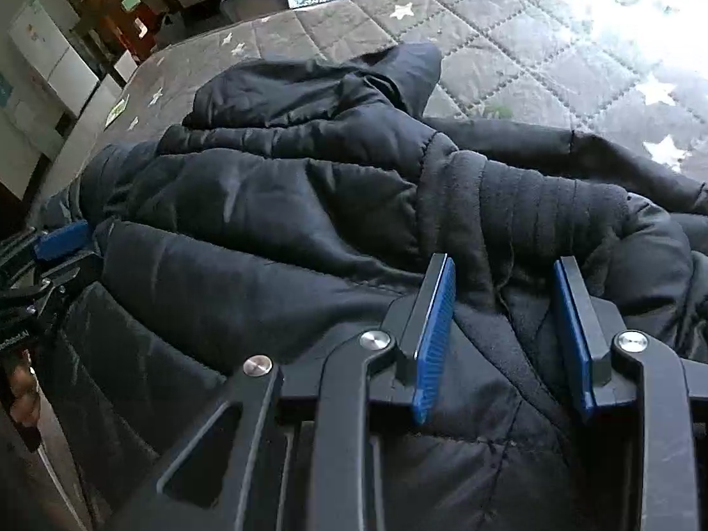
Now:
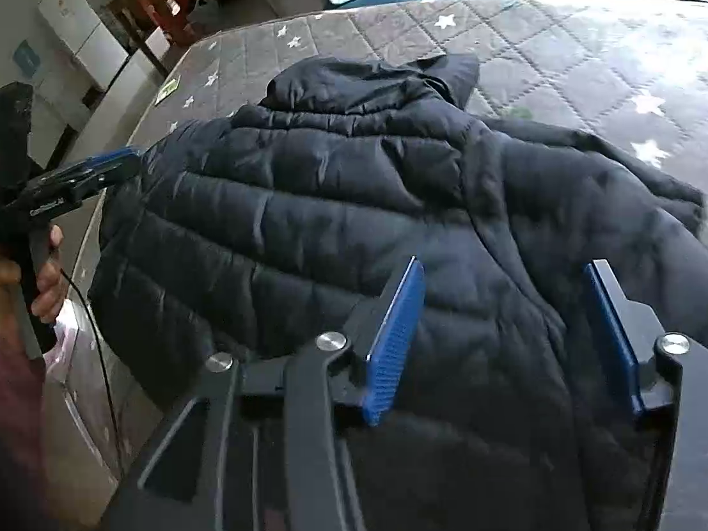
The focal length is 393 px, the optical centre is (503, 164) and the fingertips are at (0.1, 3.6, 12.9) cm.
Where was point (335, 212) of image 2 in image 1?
[244, 265]
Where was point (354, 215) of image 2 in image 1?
[269, 271]
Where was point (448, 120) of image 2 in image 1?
[396, 136]
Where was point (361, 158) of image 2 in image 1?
[278, 190]
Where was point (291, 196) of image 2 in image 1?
[194, 240]
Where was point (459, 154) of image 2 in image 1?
[413, 188]
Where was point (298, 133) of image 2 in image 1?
[208, 154]
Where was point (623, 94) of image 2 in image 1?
[625, 81]
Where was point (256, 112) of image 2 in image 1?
[176, 132]
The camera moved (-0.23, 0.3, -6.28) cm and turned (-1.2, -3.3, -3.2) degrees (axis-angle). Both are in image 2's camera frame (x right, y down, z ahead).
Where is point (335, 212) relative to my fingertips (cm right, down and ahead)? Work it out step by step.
In image 1: (244, 265)
Lens distortion: too large to triangulate
Depth ≈ 17.1 cm
Right of the camera ≈ -7.8 cm
Down from the camera ≈ 2.2 cm
Offset = (right, down, depth) - fingertips = (-7.8, 2.2, 17.1) - (0.1, 3.6, 12.9) = (-7.9, -1.4, 4.2) cm
Between the fingers? no
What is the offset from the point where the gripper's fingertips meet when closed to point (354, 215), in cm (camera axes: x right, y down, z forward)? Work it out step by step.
In image 1: (269, 271)
Lens distortion: too large to triangulate
Depth ≈ 16.8 cm
Right of the camera ≈ -6.7 cm
Down from the camera ≈ 2.3 cm
Offset = (right, down, depth) - fingertips = (-6.7, 2.3, 16.8) - (0.1, 3.6, 12.9) = (-6.8, -1.3, 3.9) cm
Between the fingers? no
